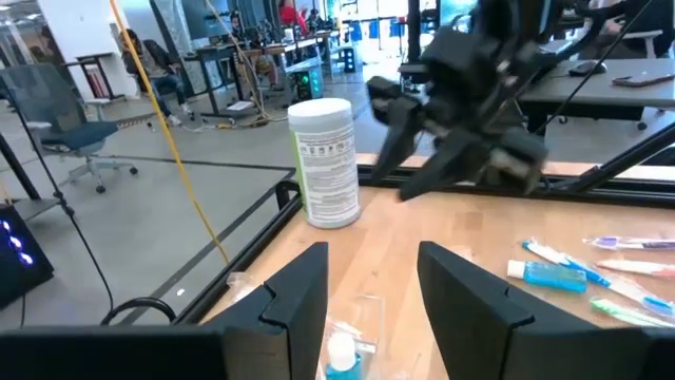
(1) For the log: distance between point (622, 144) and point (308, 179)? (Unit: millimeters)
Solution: 3047 millimeters
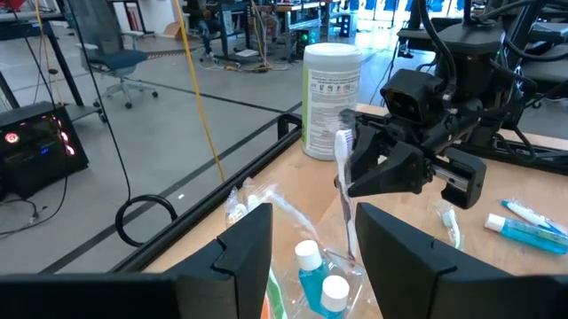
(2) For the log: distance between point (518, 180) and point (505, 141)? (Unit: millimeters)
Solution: 101 millimeters
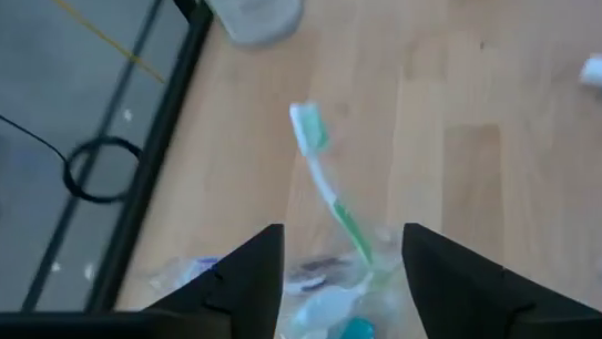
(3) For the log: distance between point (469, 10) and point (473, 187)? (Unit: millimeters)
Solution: 199 millimeters
